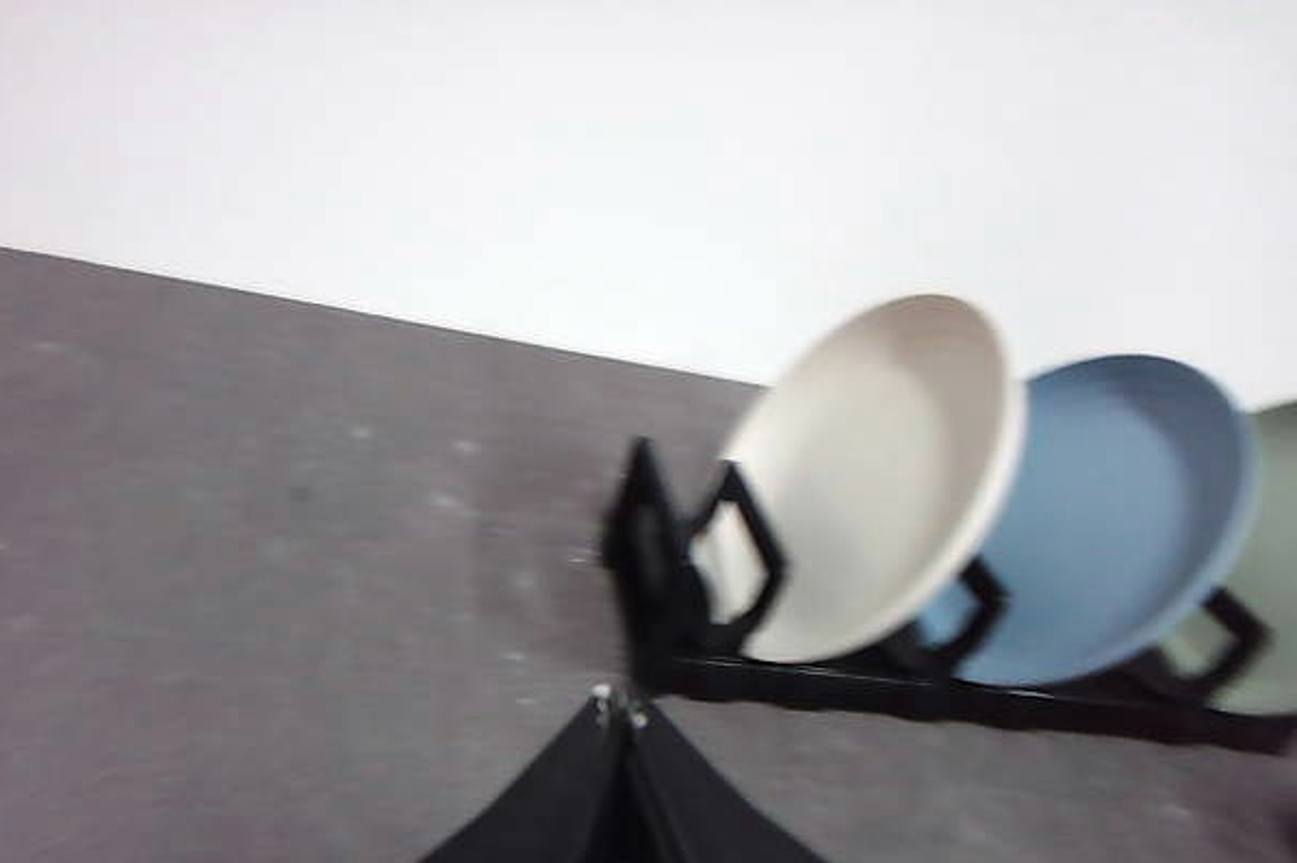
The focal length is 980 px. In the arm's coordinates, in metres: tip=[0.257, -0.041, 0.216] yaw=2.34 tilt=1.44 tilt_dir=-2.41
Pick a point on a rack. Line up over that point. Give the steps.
Rack: pixel (951, 690)
Spot straight below the gripper: below the image
Offset right in the image ≈ 0.223 m
Offset up in the image ≈ 0.296 m
Image right, in the arm's axes = (cos(yaw), sin(yaw)) = (cos(2.34), sin(2.34)) = (-0.696, 0.718)
Image up, in the arm's axes = (-sin(yaw), cos(yaw)) = (-0.718, -0.696)
Move = offset right × image right + offset up × image up = 0.223 × (-0.696, 0.718) + 0.296 × (-0.718, -0.696) = (-0.368, -0.046) m
Target = tip + move = (0.257, -0.041) + (-0.368, -0.046) = (-0.111, -0.087) m
Length of the move = √((-0.368)² + (-0.046)²) = 0.371 m
Lined up to begin with (within 0.02 m)? 0.371 ≥ 0.02, so no
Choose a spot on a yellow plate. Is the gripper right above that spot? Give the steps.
Yellow plate: pixel (875, 478)
Spot straight below the gripper: below the image
Offset right in the image ≈ 0.165 m
Offset up in the image ≈ 0.359 m
Image right, in the arm's axes = (cos(yaw), sin(yaw)) = (cos(2.34), sin(2.34)) = (-0.696, 0.718)
Image up, in the arm's axes = (-sin(yaw), cos(yaw)) = (-0.718, -0.696)
Move = offset right × image right + offset up × image up = 0.165 × (-0.696, 0.718) + 0.359 × (-0.718, -0.696) = (-0.373, -0.131) m
Target = tip + move = (0.257, -0.041) + (-0.373, -0.131) = (-0.116, -0.172) m
Length of the move = √((-0.373)² + (-0.131)²) = 0.395 m
Lined up (within 0.02 m)? 0.395 ≥ 0.02, so no
